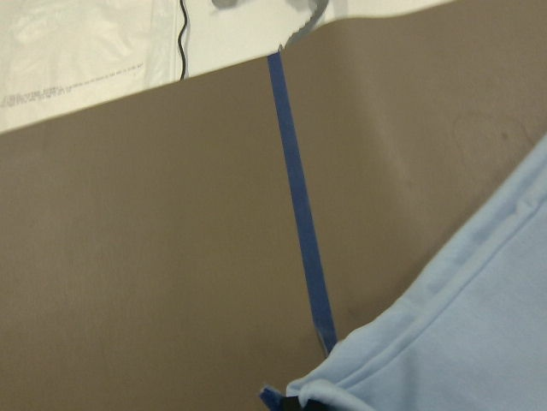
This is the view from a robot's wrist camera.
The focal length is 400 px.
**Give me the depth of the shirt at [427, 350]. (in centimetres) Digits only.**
18.3

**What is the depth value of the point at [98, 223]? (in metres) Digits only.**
0.268

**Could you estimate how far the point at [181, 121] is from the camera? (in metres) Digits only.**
0.292

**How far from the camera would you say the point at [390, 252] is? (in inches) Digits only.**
8.3

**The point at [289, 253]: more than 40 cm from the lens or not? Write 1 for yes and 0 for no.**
0

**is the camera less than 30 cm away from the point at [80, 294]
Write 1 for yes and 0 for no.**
1

